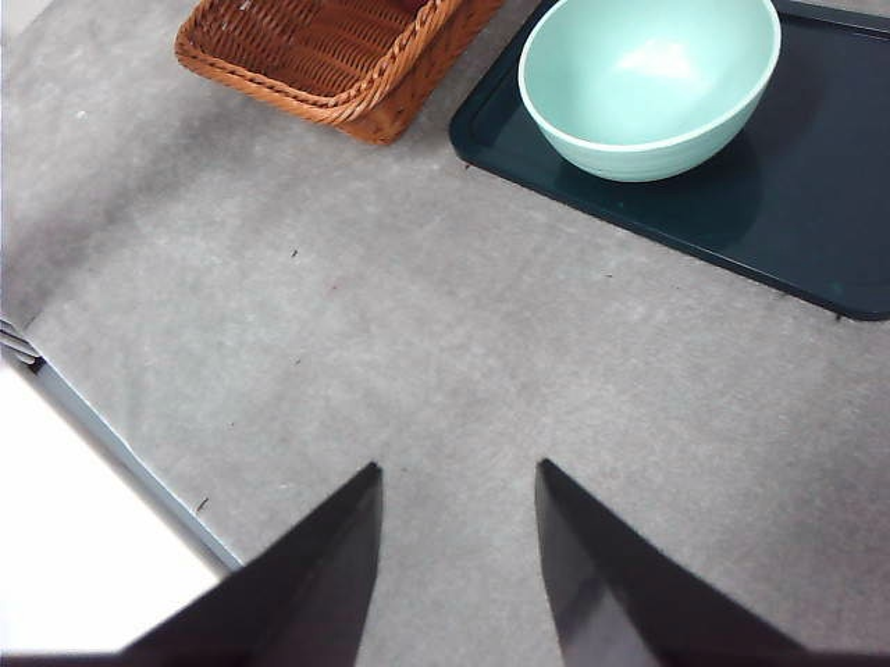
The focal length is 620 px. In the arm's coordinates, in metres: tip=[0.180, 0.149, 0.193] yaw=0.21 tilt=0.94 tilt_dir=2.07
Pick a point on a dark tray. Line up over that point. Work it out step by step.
Dark tray: pixel (789, 209)
Going straight down, the gripper lands at: (599, 592)
Error right in the image ≈ 0.109 m
Error up in the image ≈ 0.167 m
Image right, in the arm's axes = (cos(yaw), sin(yaw)) = (cos(0.21), sin(0.21)) = (0.978, 0.208)
Image up, in the arm's axes = (-sin(yaw), cos(yaw)) = (-0.208, 0.978)
Move = error right · image right + error up · image up = 0.109 · (0.978, 0.208) + 0.167 · (-0.208, 0.978) = (0.072, 0.186) m
Target = tip + move = (0.180, 0.149) + (0.072, 0.186) = (0.252, 0.335) m
Distance to move = √(0.072² + 0.186²) = 0.199 m
Lined up already (within 0.02 m)? 0.199 ≥ 0.02, so no
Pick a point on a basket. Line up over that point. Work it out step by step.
Basket: pixel (353, 66)
Going straight down, the gripper lands at: (599, 592)
Error right in the image ≈ -0.132 m
Error up in the image ≈ 0.347 m
Image right, in the arm's axes = (cos(yaw), sin(yaw)) = (cos(0.21), sin(0.21)) = (0.978, 0.208)
Image up, in the arm's axes = (-sin(yaw), cos(yaw)) = (-0.208, 0.978)
Move = error right · image right + error up · image up = -0.132 · (0.978, 0.208) + 0.347 · (-0.208, 0.978) = (-0.201, 0.312) m
Target = tip + move = (0.180, 0.149) + (-0.201, 0.312) = (-0.021, 0.461) m
Distance to move = √((-0.201)² + 0.312²) = 0.371 m
Lined up already (within 0.02 m)? 0.371 ≥ 0.02, so no
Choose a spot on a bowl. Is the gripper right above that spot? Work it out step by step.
Bowl: pixel (637, 89)
Going straight down, the gripper lands at: (599, 592)
Error right in the image ≈ 0.052 m
Error up in the image ≈ 0.262 m
Image right, in the arm's axes = (cos(yaw), sin(yaw)) = (cos(0.21), sin(0.21)) = (0.978, 0.208)
Image up, in the arm's axes = (-sin(yaw), cos(yaw)) = (-0.208, 0.978)
Move = error right · image right + error up · image up = 0.052 · (0.978, 0.208) + 0.262 · (-0.208, 0.978) = (-0.004, 0.267) m
Target = tip + move = (0.180, 0.149) + (-0.004, 0.267) = (0.176, 0.416) m
Distance to move = √((-0.004)² + 0.267²) = 0.267 m
Lined up (within 0.02 m)? 0.267 ≥ 0.02, so no
